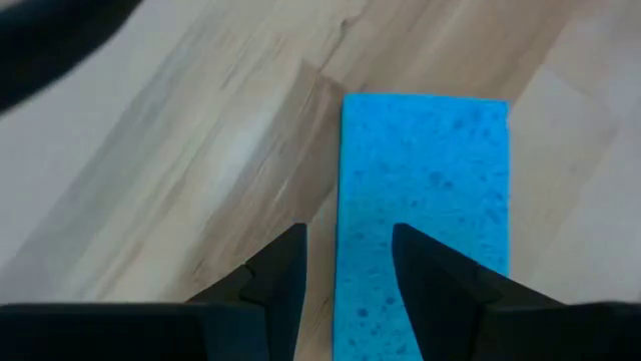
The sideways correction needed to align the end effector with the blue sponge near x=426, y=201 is 27 millimeters right.
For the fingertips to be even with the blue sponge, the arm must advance 11 millimeters.
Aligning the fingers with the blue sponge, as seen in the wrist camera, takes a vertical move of 10 millimeters up.
